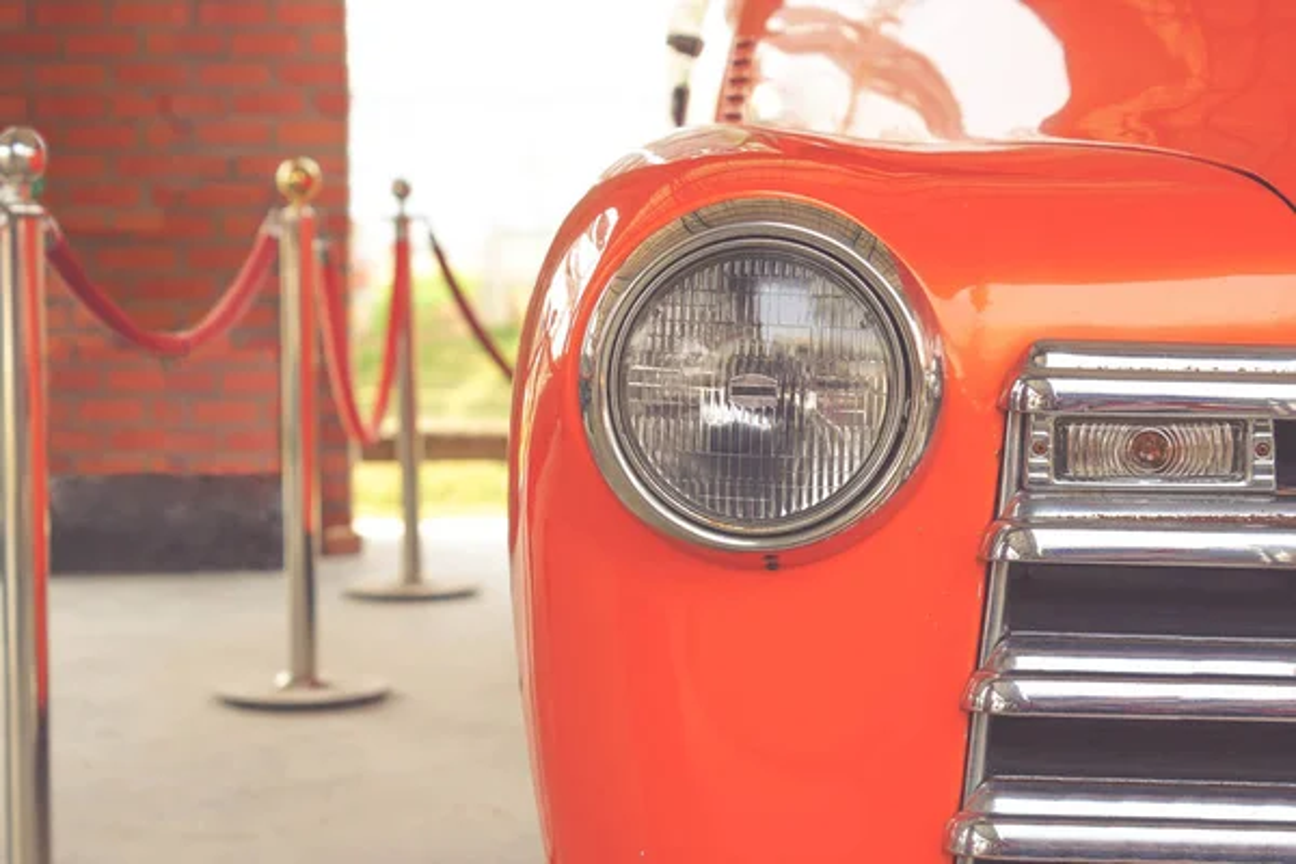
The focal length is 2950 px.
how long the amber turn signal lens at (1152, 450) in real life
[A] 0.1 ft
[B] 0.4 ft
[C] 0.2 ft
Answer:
B
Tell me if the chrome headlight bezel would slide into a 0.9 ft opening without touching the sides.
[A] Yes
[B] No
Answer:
A
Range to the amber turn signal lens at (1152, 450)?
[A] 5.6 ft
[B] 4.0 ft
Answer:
A
